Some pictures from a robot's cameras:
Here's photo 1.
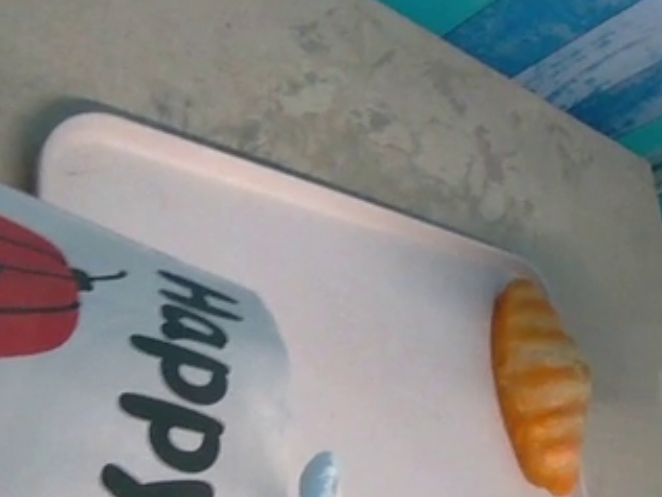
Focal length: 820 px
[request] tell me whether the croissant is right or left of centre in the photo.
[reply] Right
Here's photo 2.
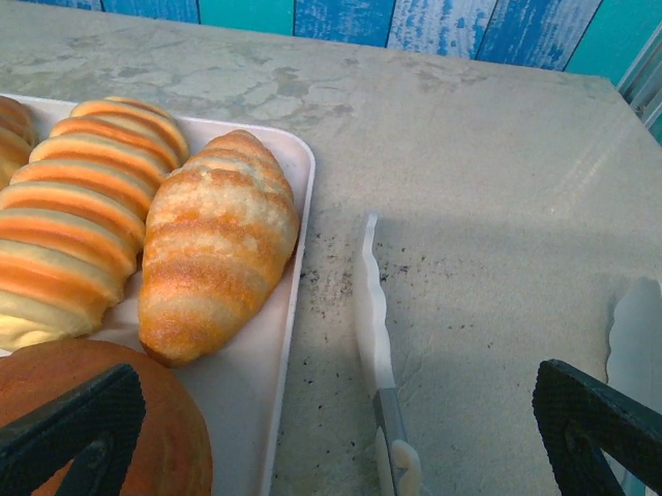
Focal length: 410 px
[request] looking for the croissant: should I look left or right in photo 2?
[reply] Left
